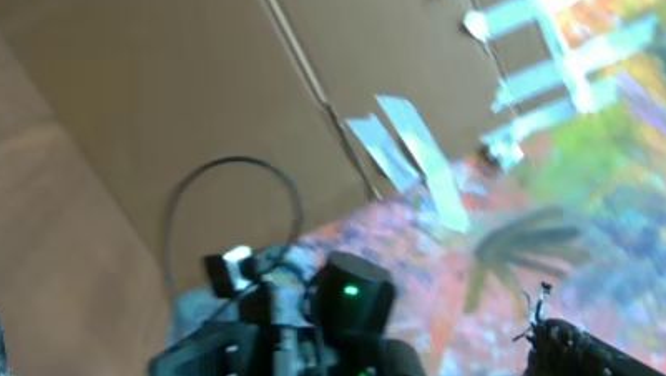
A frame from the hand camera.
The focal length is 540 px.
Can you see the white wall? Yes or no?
No
